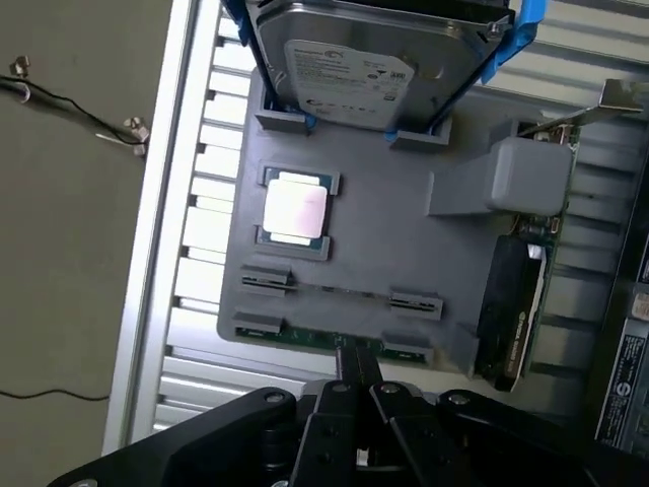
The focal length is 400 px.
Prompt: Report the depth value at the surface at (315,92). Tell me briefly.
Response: About 230 mm from the camera.

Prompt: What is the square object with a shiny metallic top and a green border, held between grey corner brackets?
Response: A computer processor (CPU).

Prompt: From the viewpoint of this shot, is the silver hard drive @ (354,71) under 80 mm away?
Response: No.

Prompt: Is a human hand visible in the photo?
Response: No, none is visible.

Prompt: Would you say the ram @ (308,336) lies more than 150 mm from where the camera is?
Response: Yes.

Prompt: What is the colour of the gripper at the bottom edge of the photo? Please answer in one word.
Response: Black

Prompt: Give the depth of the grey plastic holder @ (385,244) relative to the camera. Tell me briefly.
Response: About 299 mm from the camera.

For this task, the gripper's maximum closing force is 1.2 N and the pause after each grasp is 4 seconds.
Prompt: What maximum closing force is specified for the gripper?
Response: The maximum closing force specified for the gripper is 1.2 N.

